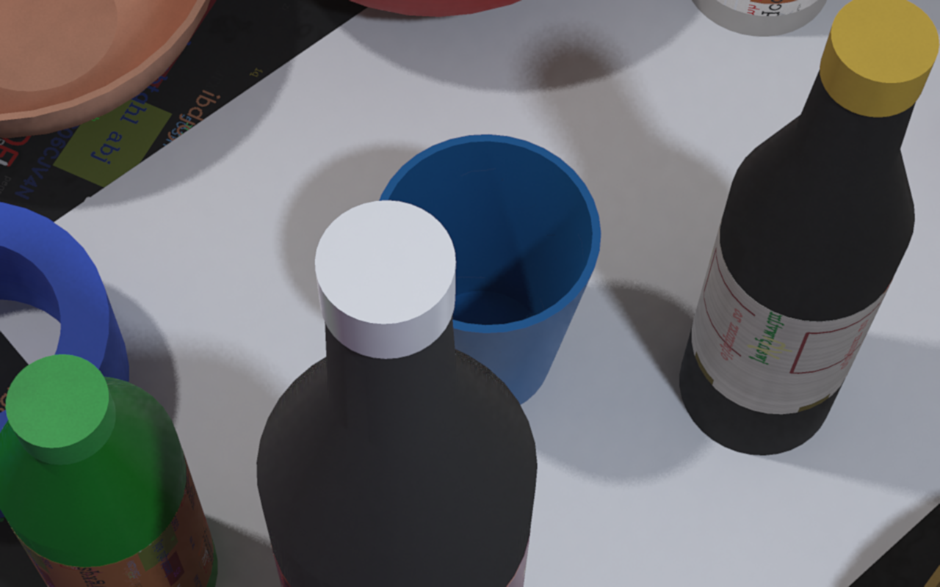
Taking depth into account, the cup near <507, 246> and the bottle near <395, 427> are 10.7 inches apart.
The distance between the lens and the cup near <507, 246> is 27.1 inches.
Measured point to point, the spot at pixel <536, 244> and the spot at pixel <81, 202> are 7.7 inches apart.
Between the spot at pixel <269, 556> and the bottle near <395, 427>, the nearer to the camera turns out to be the bottle near <395, 427>.
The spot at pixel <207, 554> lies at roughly 25.1 inches from the camera.
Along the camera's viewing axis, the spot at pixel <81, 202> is 29.0 inches out.
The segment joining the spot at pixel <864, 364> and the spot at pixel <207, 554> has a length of 10.5 inches.
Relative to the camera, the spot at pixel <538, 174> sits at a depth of 25.4 inches.
